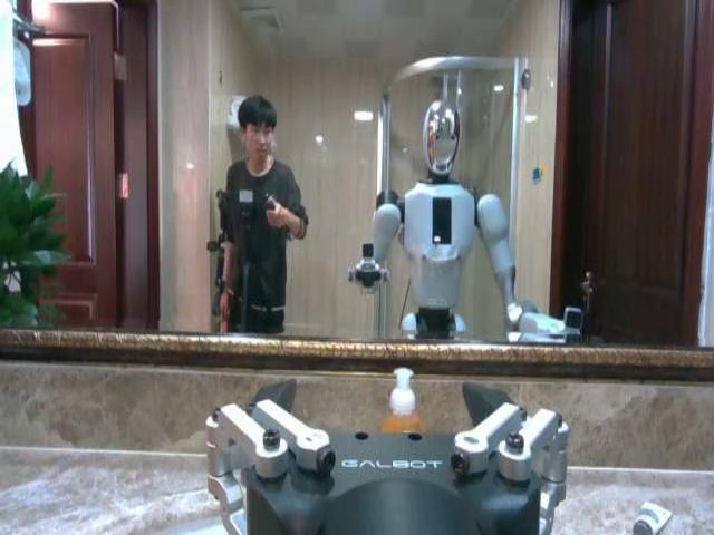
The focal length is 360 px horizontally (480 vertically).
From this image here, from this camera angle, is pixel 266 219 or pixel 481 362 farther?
pixel 266 219

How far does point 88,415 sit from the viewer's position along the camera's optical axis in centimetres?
51.0

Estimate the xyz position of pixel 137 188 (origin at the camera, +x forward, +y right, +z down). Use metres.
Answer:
(2.007, -1.261, -0.356)

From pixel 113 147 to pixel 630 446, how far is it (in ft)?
7.840

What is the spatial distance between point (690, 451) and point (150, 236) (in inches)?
88.87

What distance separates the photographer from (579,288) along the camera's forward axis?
1189mm

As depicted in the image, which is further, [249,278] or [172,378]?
[249,278]

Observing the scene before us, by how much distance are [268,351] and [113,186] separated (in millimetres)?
1936

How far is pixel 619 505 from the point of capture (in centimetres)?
47.0

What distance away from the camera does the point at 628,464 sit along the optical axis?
551mm

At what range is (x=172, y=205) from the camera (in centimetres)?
211.0

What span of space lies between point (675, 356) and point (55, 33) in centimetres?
282.1

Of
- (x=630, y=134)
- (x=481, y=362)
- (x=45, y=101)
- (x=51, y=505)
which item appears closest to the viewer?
(x=51, y=505)

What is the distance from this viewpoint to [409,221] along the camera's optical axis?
1.003 meters

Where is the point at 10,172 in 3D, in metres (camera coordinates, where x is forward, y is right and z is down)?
(0.858, -0.843, -0.182)

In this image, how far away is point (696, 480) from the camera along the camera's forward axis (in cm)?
53.8

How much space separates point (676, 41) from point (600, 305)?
56.9 centimetres

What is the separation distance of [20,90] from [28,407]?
46.47 inches

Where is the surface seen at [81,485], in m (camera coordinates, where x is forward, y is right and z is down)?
(0.439, -0.344, 0.194)

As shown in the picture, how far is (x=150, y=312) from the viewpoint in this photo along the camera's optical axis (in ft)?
6.582

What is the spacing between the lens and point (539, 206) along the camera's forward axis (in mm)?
1268

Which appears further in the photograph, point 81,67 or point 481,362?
point 81,67

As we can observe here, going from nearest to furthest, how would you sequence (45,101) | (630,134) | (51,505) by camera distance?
(51,505)
(630,134)
(45,101)
